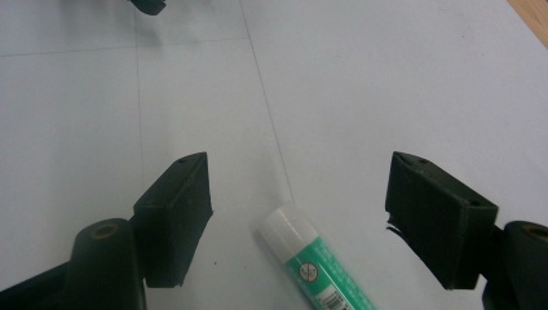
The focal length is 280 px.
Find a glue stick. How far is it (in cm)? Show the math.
Pixel: (317, 265)
Edges: (296, 282), (333, 254)
Apparent size = √((333 - 296)² + (282 - 254)²) = 46 px
Real size ≈ 2.4 cm
Depth = focal length × real size / apparent size = 280 × 2.4 / 46 = 14.6 cm
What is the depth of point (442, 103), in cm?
23.6
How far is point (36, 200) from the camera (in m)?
0.162
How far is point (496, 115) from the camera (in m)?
0.239
